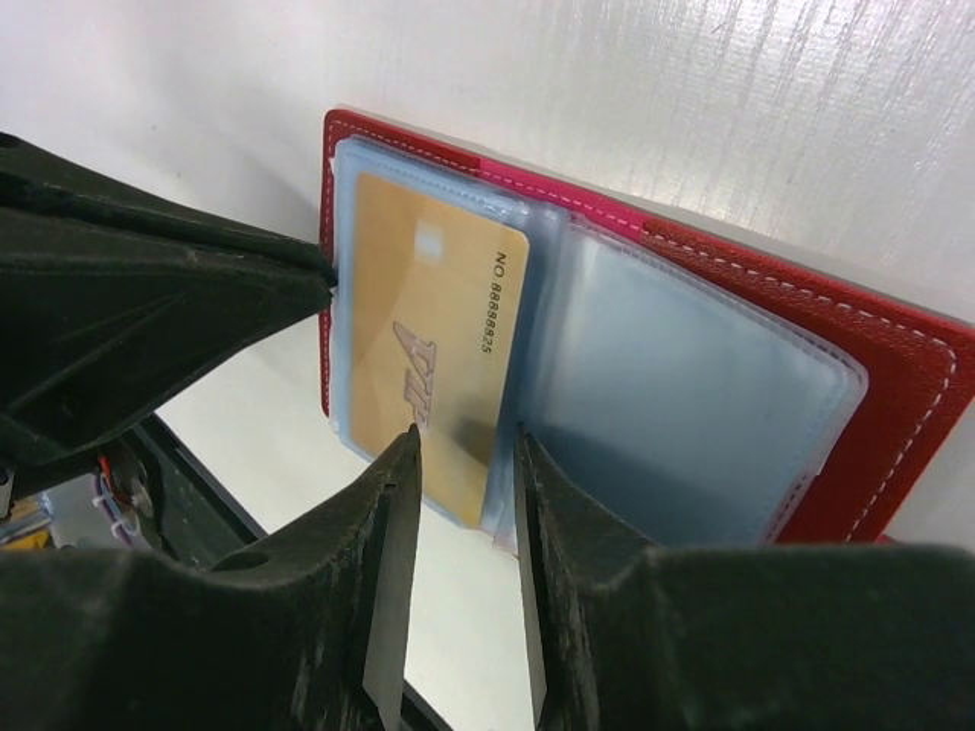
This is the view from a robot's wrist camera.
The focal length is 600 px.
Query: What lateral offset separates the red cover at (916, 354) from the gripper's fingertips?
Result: 7.3cm right
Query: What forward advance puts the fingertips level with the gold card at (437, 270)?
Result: 2.9cm
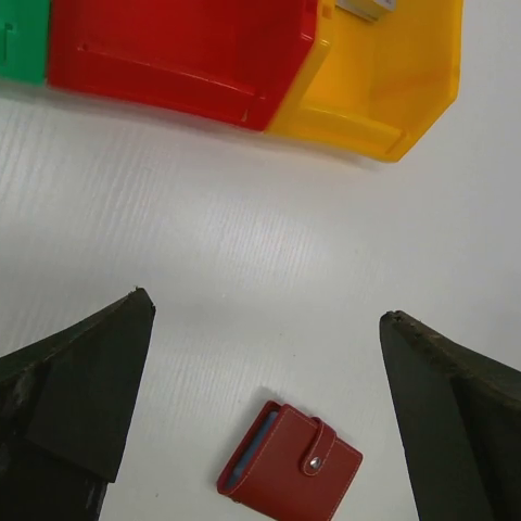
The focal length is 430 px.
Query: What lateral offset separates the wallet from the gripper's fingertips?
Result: 1.3cm right
